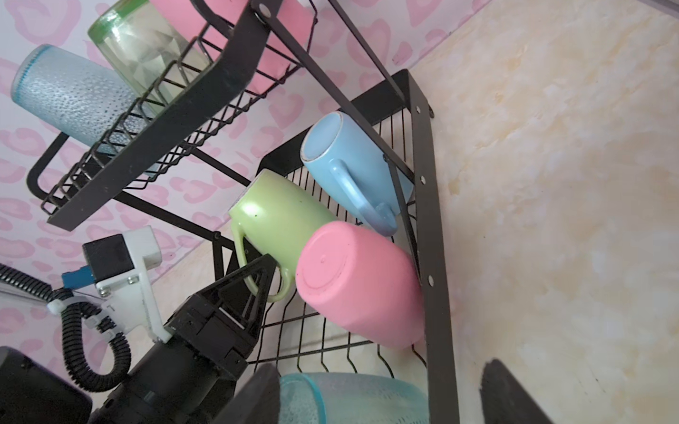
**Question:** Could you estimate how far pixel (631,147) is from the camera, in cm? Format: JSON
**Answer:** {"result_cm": 23.4}

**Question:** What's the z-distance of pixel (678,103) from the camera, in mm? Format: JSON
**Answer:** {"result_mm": 223}

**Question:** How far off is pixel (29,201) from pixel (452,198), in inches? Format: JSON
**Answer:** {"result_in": 30.4}

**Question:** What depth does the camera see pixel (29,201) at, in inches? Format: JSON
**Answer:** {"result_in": 26.3}

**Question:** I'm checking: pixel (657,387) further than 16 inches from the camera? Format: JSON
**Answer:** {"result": false}

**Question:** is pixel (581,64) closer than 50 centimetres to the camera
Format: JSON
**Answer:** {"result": true}

